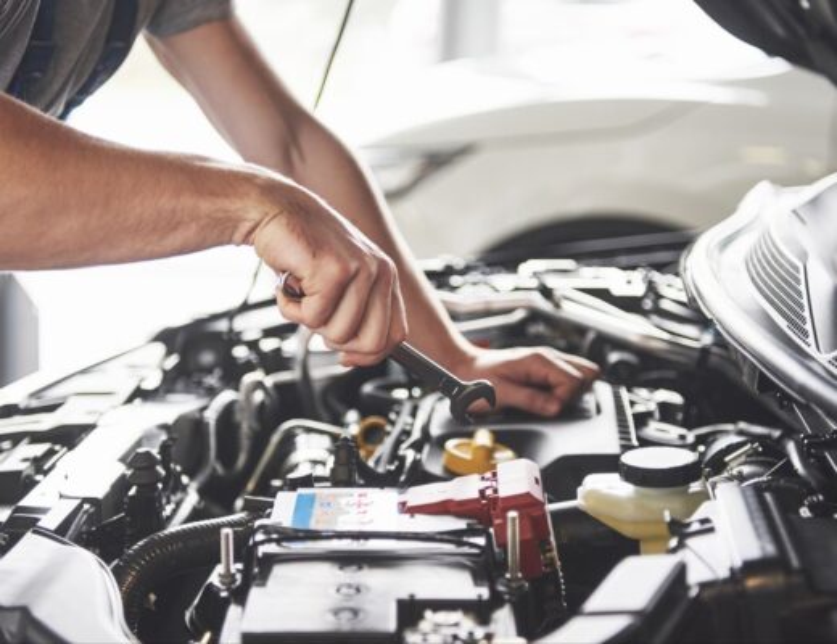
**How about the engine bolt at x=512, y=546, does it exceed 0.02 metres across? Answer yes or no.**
no

